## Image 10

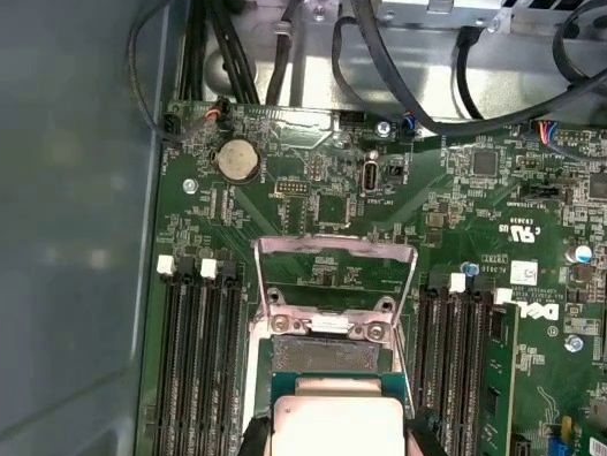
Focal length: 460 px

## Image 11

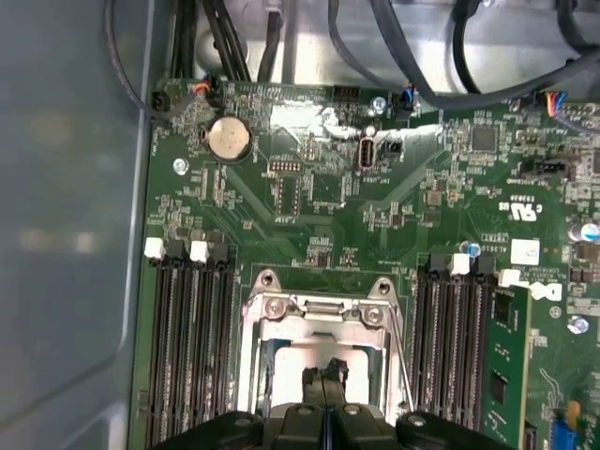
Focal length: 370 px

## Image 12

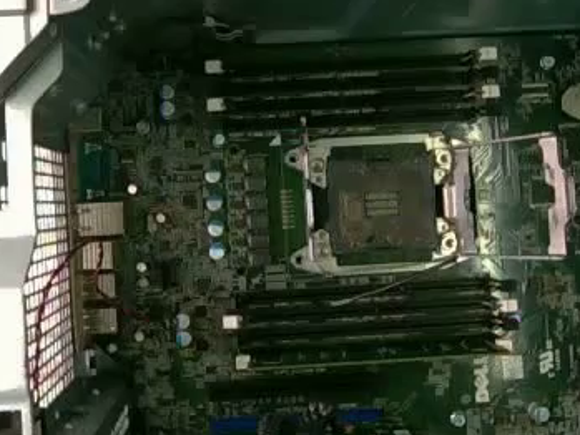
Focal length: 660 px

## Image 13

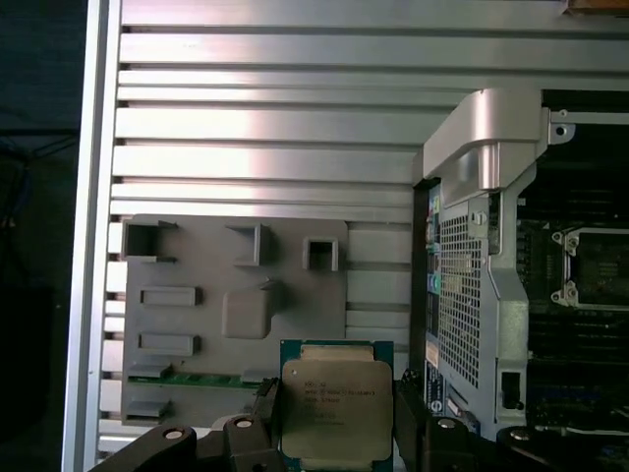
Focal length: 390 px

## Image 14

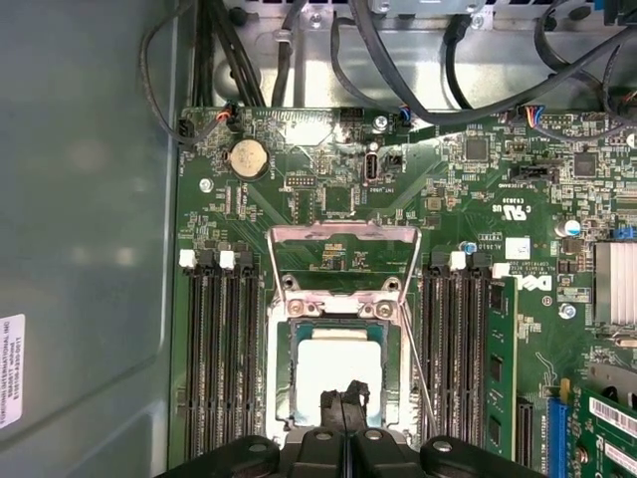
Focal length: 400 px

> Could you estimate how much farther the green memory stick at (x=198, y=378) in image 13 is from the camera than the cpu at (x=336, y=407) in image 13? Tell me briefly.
21.7 cm farther.
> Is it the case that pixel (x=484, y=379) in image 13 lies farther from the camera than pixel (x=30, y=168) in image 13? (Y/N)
N
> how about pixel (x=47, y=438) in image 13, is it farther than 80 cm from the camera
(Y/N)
Y
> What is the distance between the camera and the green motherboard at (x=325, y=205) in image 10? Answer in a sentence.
I'd estimate 22.9 cm.
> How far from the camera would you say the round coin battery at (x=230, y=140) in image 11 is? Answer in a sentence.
It's 17.7 cm away.
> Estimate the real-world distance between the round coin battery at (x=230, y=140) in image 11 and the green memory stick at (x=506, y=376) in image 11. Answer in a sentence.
They're about 16.0 cm apart.
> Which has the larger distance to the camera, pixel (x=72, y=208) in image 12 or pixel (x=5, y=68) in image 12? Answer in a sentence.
The more distant is pixel (x=72, y=208) in image 12.
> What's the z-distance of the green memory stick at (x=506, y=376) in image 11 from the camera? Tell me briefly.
Roughly 15.4 cm.
